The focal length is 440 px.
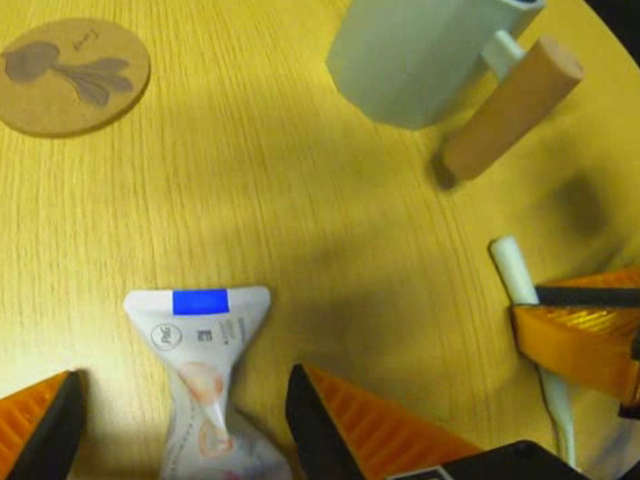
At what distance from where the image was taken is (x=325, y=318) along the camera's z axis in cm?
17.1

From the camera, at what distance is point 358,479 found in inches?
3.46

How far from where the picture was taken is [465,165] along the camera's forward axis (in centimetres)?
17.5

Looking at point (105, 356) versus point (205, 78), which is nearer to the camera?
point (105, 356)

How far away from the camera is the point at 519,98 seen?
13.4 cm

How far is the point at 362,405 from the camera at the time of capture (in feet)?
0.409

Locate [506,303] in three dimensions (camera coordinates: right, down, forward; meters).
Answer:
(0.098, 0.038, 0.208)

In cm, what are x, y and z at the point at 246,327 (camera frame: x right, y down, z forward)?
(-2.4, 3.4, 14.3)

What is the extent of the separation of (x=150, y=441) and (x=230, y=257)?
0.278 feet

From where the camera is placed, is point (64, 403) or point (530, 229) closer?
point (64, 403)

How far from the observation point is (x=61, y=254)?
5.52 inches

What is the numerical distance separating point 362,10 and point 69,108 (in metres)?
0.138

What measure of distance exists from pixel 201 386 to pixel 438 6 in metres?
0.167

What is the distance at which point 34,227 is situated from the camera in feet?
0.455

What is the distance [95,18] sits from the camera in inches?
7.08

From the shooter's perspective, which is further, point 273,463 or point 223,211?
point 223,211

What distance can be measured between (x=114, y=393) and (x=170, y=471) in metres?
0.038

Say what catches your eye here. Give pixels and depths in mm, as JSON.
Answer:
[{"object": "toothbrush", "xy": [515, 268], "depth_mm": 199}]
